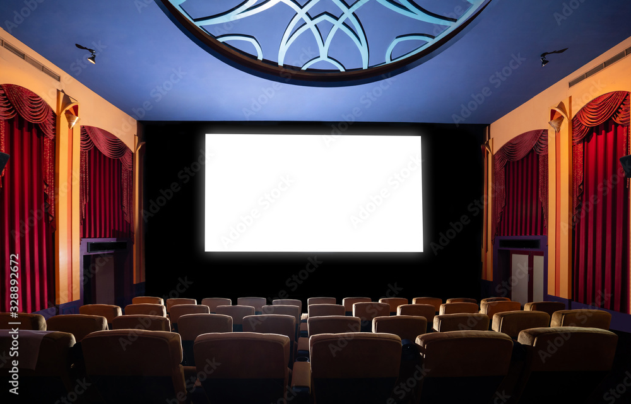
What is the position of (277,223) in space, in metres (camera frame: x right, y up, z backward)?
(-0.77, -0.43, -7.86)

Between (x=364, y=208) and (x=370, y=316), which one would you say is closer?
(x=370, y=316)

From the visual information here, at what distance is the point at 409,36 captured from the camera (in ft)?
15.9

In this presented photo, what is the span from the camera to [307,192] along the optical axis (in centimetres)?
789

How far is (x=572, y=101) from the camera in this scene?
5.77 metres

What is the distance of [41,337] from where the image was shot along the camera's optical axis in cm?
208

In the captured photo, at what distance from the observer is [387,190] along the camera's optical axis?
8.00m

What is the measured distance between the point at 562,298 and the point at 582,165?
1.96 meters

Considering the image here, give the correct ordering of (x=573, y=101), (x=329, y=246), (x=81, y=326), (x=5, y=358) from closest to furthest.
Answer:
1. (x=5, y=358)
2. (x=81, y=326)
3. (x=573, y=101)
4. (x=329, y=246)

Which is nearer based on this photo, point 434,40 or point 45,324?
point 45,324

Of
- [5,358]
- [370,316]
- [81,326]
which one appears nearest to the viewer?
[5,358]

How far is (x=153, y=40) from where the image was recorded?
486cm

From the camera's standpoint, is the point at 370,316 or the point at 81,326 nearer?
the point at 81,326

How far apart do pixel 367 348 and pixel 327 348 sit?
21cm

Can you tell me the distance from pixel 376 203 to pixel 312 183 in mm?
1358

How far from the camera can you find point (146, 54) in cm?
522

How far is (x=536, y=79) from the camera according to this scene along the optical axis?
19.9 feet

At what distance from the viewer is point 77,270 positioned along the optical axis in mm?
6066

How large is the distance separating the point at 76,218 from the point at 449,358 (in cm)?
593

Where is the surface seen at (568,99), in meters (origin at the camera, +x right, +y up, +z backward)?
(3.78, 1.53, -5.85)

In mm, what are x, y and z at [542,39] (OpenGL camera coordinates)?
(2776, 1992, -4797)

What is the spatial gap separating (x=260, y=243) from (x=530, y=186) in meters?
5.11

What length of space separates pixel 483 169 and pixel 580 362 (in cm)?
688
